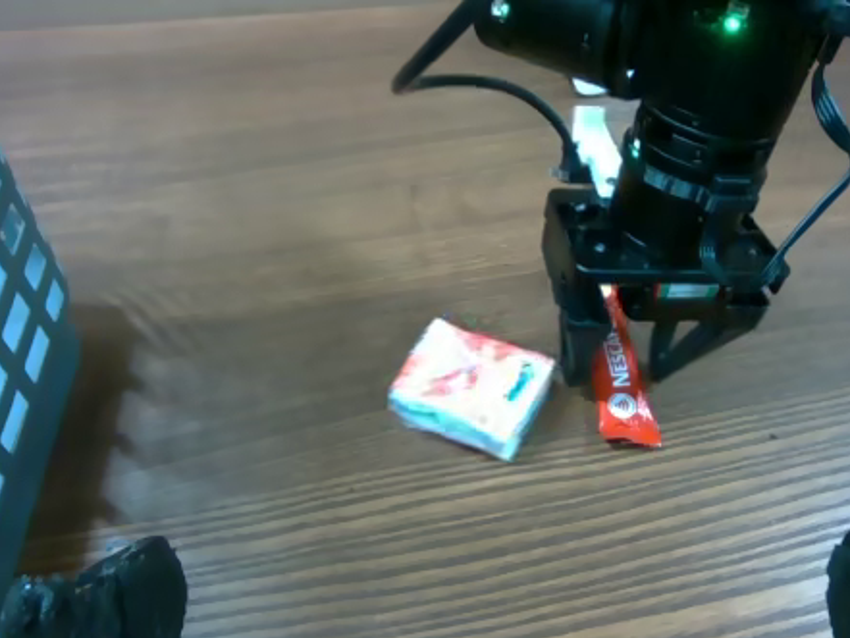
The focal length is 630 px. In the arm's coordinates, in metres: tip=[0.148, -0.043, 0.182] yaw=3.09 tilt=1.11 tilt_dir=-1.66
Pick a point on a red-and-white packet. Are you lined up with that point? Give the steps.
Red-and-white packet: pixel (625, 413)
Where the gripper would land, going straight down: below the image
Gap right in the image ≈ 0.074 m
Gap up in the image ≈ 0.141 m
Image right, in the arm's axes = (cos(yaw), sin(yaw)) = (cos(3.09), sin(3.09)) = (-0.999, 0.052)
Image up, in the arm's axes = (-sin(yaw), cos(yaw)) = (-0.052, -0.999)
Move = gap right × image right + gap up × image up = 0.074 × (-0.999, 0.052) + 0.141 × (-0.052, -0.999) = (-0.081, -0.137) m
Target = tip + move = (0.148, -0.043) + (-0.081, -0.137) = (0.067, -0.180) m
Length of the move = √((-0.081)² + (-0.137)²) = 0.159 m
Lined up (within 0.02 m)? 0.159 ≥ 0.02, so no
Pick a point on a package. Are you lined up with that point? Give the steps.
Package: pixel (471, 386)
Where the gripper would land, going straight down: below the image
Gap right in the image ≈ -0.007 m
Gap up in the image ≈ 0.144 m
Image right, in the arm's axes = (cos(yaw), sin(yaw)) = (cos(3.09), sin(3.09)) = (-0.999, 0.052)
Image up, in the arm's axes = (-sin(yaw), cos(yaw)) = (-0.052, -0.999)
Move = gap right × image right + gap up × image up = -0.007 × (-0.999, 0.052) + 0.144 × (-0.052, -0.999) = (0.000, -0.144) m
Target = tip + move = (0.148, -0.043) + (0.000, -0.144) = (0.148, -0.187) m
Length of the move = √(0.000² + (-0.144)²) = 0.144 m
Lined up (within 0.02 m)? 0.144 ≥ 0.02, so no
